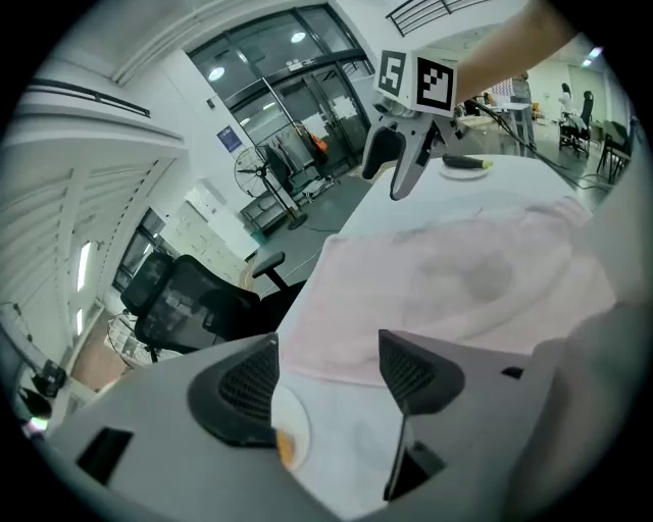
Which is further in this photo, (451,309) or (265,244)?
(265,244)

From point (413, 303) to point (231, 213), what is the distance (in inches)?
117.78

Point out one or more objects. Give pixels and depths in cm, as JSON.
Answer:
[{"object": "towel", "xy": [459, 276], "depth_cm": 20.0}]

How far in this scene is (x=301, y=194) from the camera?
3112 millimetres

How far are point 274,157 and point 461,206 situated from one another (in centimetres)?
306.3

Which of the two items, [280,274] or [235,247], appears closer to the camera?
[280,274]

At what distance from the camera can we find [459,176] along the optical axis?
1.094ft

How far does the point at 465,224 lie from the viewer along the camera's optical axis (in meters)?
0.246

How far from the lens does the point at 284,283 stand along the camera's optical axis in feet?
2.921

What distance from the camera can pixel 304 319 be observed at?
0.989 feet

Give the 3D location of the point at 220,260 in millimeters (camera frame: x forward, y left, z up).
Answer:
(2733, 2137, -8)

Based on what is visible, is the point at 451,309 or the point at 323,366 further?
the point at 323,366

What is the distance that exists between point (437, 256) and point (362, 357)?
0.701 ft

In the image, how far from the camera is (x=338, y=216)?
7.079 ft

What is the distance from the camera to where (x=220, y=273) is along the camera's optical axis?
2.856 meters

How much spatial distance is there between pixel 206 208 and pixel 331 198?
2.277 metres

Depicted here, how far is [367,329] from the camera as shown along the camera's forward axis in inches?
8.96

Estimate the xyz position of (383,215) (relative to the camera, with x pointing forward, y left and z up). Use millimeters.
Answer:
(396, -152, 121)
